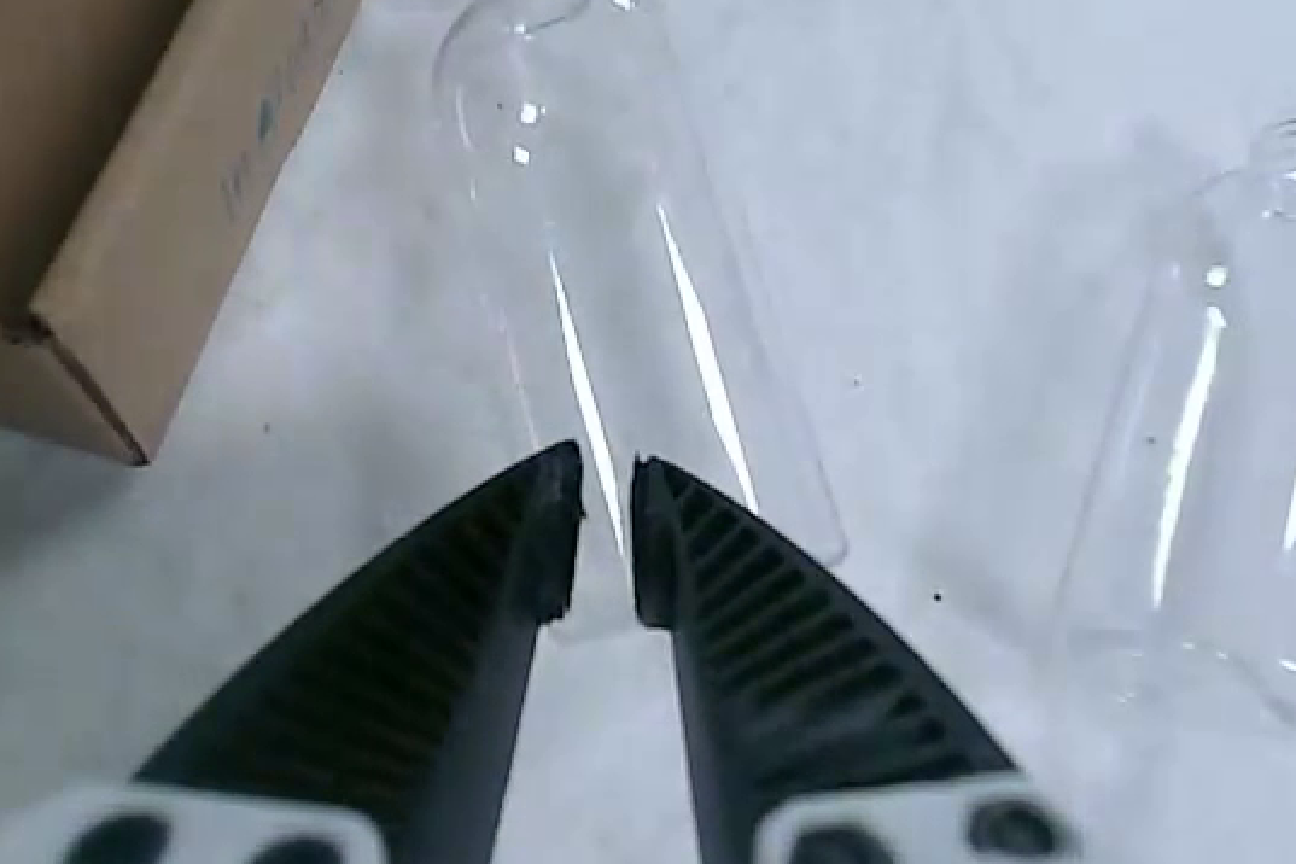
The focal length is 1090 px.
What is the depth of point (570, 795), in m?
0.162
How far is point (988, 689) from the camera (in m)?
0.185
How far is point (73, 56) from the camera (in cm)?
17.8
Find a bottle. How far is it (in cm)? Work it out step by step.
Location: (628, 319)
Edge pixels: (486, 295), (721, 223)
Apparent span = √((721 - 486)² + (295 - 223)²) = 246 px
Physical span ≈ 4.5 cm
Depth = focal length × physical span / apparent span = 1090 × 4.5 / 246 = 19.9 cm
